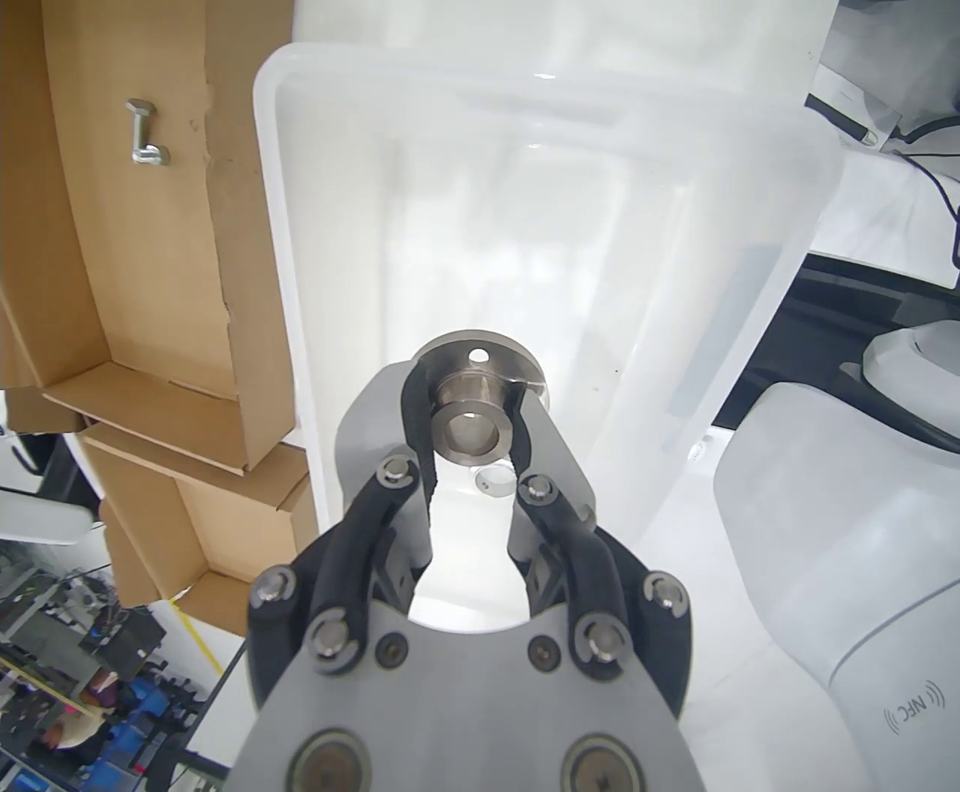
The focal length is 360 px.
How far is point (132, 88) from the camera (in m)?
0.203
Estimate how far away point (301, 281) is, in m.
0.256
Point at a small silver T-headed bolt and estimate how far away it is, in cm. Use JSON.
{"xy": [139, 124], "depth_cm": 20.8}
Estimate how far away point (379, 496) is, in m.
0.084
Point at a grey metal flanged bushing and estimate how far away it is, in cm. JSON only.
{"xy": [470, 430], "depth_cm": 13.0}
